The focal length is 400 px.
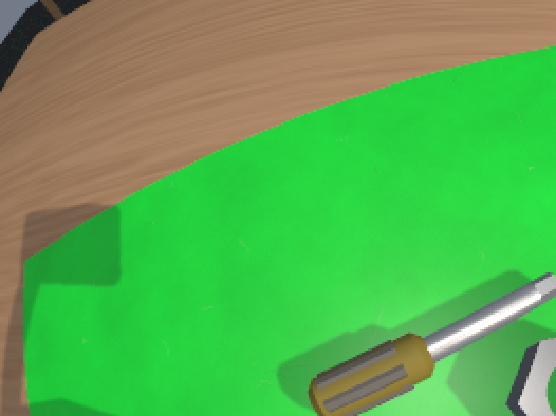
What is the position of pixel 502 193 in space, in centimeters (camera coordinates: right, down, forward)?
(9.4, -0.9, 14.9)

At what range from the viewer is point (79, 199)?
24.2cm

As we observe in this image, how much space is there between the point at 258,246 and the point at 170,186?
7.0cm

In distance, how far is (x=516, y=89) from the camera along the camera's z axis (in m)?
0.17

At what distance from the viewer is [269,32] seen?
0.26 meters

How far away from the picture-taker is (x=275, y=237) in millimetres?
175

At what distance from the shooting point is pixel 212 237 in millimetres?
187

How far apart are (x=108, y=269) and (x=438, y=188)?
172mm

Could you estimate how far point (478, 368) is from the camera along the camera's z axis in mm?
120

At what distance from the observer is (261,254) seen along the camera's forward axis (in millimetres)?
174

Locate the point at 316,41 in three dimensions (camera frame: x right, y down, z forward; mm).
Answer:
(19, -105, 235)

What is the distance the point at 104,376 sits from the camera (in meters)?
0.17
